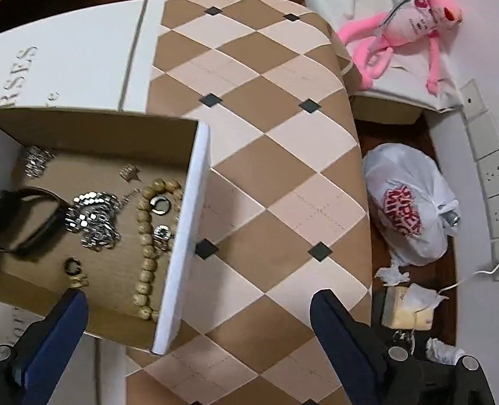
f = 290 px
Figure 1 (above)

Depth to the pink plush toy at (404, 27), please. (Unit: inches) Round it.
approx. 21 inches

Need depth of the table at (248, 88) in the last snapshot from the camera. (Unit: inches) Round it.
approx. 9 inches

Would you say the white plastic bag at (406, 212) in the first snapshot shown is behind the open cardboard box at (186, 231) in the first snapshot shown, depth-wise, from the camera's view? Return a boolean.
true

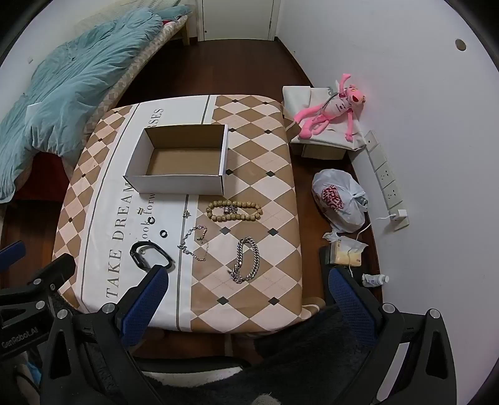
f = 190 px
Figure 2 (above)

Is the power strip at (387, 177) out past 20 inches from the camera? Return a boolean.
true

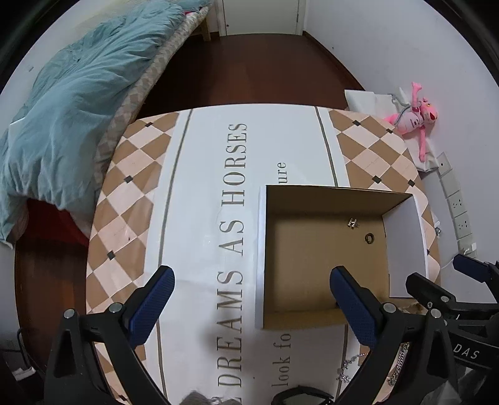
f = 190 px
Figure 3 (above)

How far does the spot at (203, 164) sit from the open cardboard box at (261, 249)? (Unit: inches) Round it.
approx. 7 inches

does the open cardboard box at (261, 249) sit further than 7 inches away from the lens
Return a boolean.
false

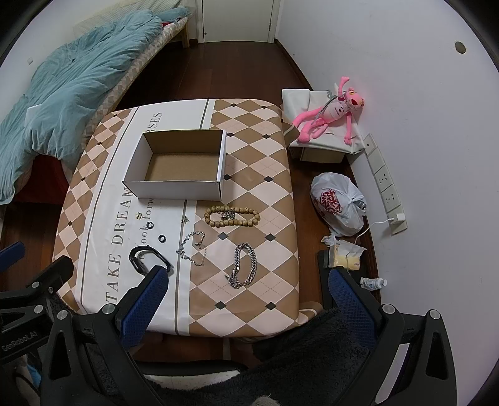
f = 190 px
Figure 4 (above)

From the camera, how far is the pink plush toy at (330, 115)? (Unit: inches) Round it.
approx. 30 inches

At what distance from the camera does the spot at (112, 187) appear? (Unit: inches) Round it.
approx. 14 inches

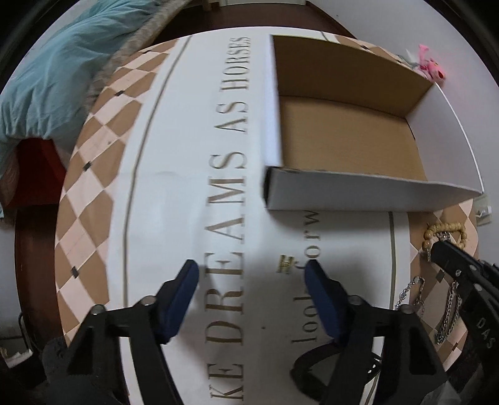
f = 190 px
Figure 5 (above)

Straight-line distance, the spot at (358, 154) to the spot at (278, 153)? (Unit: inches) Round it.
approx. 5 inches

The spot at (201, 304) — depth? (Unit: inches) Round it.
approx. 5 inches

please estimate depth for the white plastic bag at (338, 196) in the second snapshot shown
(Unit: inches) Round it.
approx. 26 inches

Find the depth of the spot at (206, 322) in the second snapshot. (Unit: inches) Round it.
approx. 11 inches

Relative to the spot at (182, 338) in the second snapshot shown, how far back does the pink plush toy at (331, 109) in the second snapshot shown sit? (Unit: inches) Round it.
approx. 6 inches

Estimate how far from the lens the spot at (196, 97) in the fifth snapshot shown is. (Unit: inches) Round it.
approx. 7 inches

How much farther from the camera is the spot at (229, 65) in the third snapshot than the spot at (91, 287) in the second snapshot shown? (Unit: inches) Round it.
33 inches

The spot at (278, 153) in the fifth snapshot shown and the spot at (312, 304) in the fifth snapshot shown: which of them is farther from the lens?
the spot at (312, 304) in the fifth snapshot shown

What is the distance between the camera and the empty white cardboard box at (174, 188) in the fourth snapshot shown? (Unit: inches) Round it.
approx. 12 inches

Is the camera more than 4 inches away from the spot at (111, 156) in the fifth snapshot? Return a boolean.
true

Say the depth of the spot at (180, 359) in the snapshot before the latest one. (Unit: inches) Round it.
approx. 23 inches

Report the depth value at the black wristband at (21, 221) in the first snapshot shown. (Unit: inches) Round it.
approx. 7 inches

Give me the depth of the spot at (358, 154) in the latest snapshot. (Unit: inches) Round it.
approx. 6 inches

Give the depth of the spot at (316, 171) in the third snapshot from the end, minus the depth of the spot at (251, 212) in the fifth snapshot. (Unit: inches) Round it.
4 inches

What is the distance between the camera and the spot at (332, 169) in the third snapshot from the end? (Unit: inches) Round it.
approx. 10 inches

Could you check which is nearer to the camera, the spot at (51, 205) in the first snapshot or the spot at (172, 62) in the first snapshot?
the spot at (51, 205) in the first snapshot

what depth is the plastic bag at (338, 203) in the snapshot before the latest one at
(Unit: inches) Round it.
approx. 26 inches

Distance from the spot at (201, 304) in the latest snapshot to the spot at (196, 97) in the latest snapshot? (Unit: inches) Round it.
approx. 8 inches

